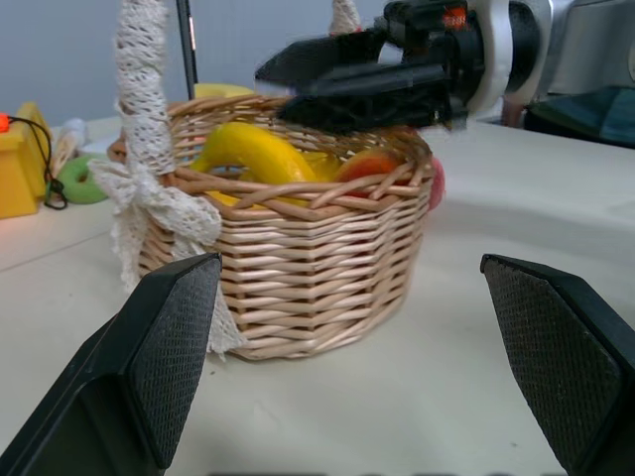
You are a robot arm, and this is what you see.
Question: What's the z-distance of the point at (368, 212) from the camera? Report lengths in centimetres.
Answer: Around 18.7 centimetres

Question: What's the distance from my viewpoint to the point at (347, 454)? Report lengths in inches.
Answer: Around 6.8 inches

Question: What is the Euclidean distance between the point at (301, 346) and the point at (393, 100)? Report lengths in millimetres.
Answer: Around 132 millimetres

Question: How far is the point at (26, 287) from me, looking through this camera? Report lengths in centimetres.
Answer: Around 27.2 centimetres

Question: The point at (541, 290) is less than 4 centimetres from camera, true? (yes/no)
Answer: No

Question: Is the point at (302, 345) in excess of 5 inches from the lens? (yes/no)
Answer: Yes

